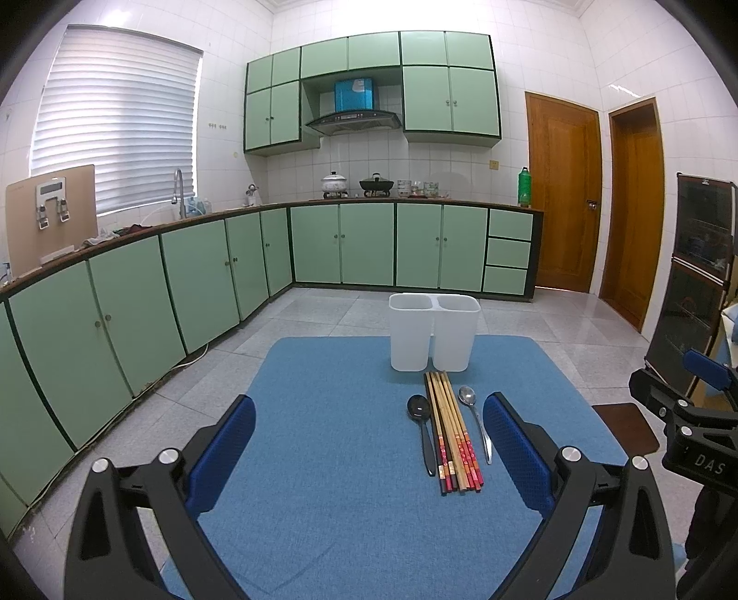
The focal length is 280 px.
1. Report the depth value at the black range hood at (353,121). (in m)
The camera is 1.96 metres from the black range hood at (353,121).
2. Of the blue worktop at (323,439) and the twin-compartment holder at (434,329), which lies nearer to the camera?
The blue worktop is in front.
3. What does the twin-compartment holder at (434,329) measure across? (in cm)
Just about 15 centimetres.
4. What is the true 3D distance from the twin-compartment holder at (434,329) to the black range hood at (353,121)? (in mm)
Somewhere around 2221 millimetres.
